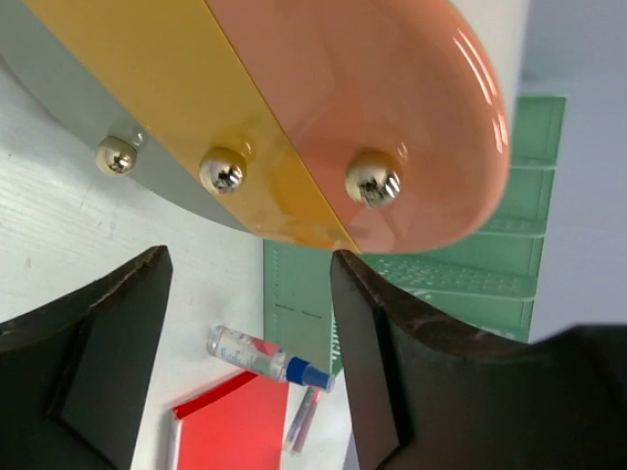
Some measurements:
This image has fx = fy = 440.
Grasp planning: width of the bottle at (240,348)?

roughly 3.0 centimeters

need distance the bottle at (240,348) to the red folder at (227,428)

roughly 11.1 centimeters

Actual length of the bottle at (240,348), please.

roughly 13.0 centimeters

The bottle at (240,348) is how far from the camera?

roughly 41.9 centimeters

